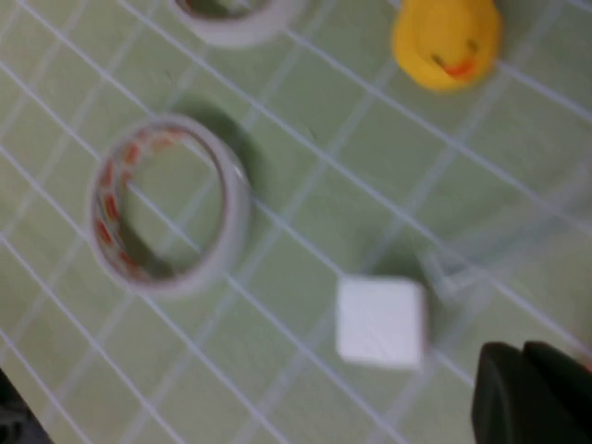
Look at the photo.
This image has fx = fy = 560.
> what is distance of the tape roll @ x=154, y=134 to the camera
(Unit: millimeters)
Approx. 344 mm.
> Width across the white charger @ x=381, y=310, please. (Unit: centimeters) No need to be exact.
Approx. 4 cm.
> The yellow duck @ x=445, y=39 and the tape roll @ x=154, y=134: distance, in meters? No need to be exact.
Approx. 0.18 m.
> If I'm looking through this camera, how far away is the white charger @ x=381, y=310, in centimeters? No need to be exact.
Approx. 25 cm.
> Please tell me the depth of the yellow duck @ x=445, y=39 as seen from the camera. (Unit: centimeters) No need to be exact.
Approx. 26 cm.
